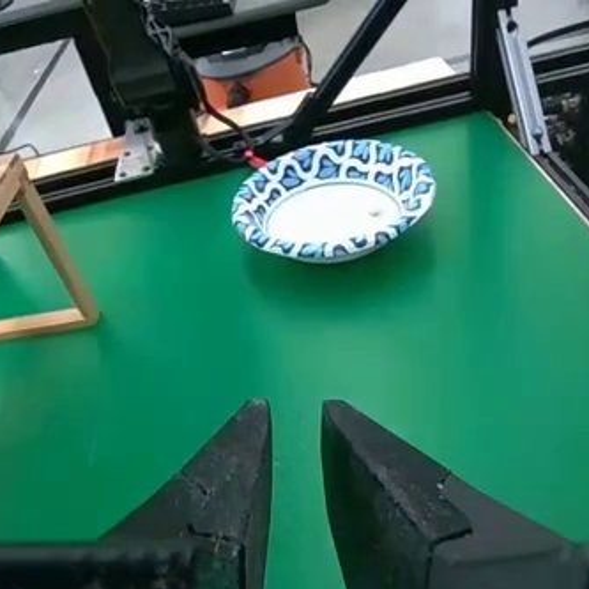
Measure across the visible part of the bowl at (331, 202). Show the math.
Actual size ≈ 18.0 cm
Opposite edges: (234, 201), (432, 201)
Apparent size = 432 - 234 = 198 px
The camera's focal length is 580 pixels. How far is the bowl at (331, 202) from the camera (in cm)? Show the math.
Depth = focal length · actual size / apparent size = 580 · 18.0 / 198 = 52.7 cm
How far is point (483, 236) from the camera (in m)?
0.495
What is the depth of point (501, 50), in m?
0.591
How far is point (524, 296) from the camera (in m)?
0.436
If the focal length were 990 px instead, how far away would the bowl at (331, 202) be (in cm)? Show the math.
Depth = focal length · actual size / apparent size = 990 · 18.0 / 198 = 90.0 cm
